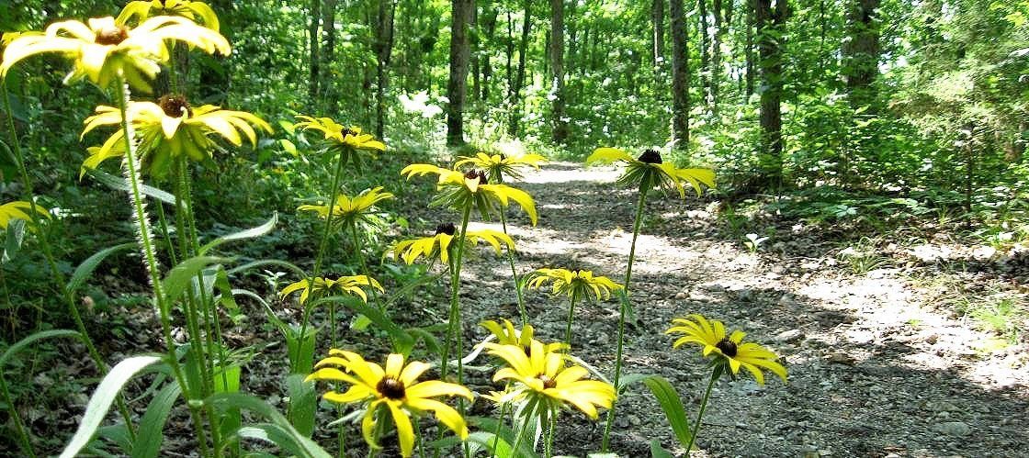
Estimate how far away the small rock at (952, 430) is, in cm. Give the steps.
Edges: (933, 430), (971, 430)
Real size ~ 4.5 cm
Size in pixels = 971 - 933 = 38 px
Focal length ~ 890 px
Depth = focal length * real size / size in pixels = 890 * 4.5 / 38 = 105.4 cm
